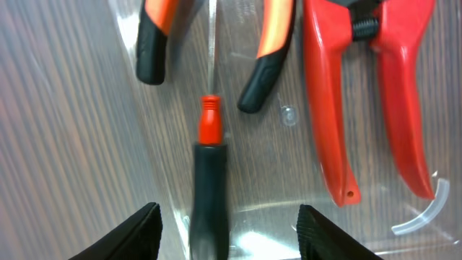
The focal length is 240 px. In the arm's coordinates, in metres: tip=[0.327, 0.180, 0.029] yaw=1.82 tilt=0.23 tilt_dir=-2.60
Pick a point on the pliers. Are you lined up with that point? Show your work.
Pliers: pixel (342, 22)
Where the gripper would land: (233, 175)
Error right in the image: about 0.047 m
Error up in the image: about 0.078 m
Image right, in the arm's axes = (cos(yaw), sin(yaw)) = (cos(1.82), sin(1.82)) = (-0.247, 0.969)
Image up, in the arm's axes = (-sin(yaw), cos(yaw)) = (-0.969, -0.247)
Move = error right * image right + error up * image up = 0.047 * (-0.247, 0.969) + 0.078 * (-0.969, -0.247) = (-0.087, 0.026) m
New position = tip + move = (0.327, 0.180) + (-0.087, 0.026) = (0.240, 0.206) m
Distance to move = sqrt((-0.087)^2 + 0.026^2) = 0.091 m
Lined up (within 0.02 m)? 0.091 >= 0.02, so no
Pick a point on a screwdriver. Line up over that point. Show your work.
Screwdriver: pixel (209, 228)
Where the gripper would land: (233, 175)
Error right in the image: about -0.011 m
Error up in the image: about -0.021 m
Image right, in the arm's axes = (cos(yaw), sin(yaw)) = (cos(1.82), sin(1.82)) = (-0.247, 0.969)
Image up, in the arm's axes = (-sin(yaw), cos(yaw)) = (-0.969, -0.247)
Move = error right * image right + error up * image up = -0.011 * (-0.247, 0.969) + (-0.021) * (-0.969, -0.247) = (0.023, -0.005) m
New position = tip + move = (0.327, 0.180) + (0.023, -0.005) = (0.350, 0.175) m
Distance to move = sqrt(0.023^2 + (-0.005)^2) = 0.024 m
Lined up already (within 0.02 m)? 0.024 >= 0.02, so no
